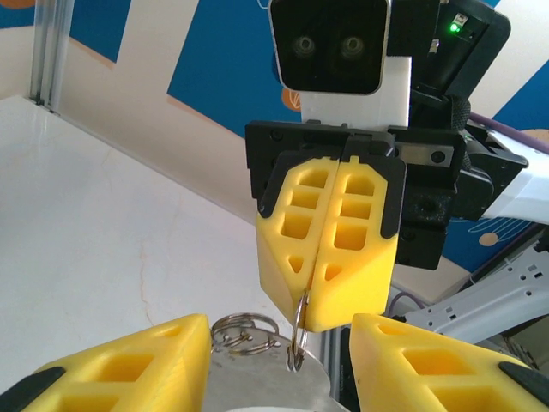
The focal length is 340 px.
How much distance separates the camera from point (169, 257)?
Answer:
About 0.545 meters.
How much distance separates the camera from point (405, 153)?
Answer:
About 0.158 meters.
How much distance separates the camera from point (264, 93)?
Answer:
About 0.636 meters.
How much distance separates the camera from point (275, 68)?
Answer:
About 0.610 meters.
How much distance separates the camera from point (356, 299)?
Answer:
About 0.111 meters.
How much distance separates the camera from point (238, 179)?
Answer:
About 0.745 meters.
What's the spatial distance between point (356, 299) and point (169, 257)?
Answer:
About 0.480 meters.
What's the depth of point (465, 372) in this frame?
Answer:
About 0.063 meters.
